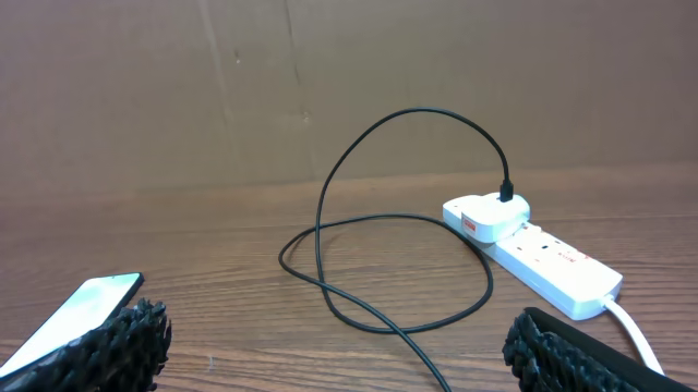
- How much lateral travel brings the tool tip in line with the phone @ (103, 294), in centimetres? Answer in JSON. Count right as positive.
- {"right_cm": -28.5}
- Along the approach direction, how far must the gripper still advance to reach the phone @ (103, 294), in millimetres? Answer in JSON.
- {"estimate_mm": 249}
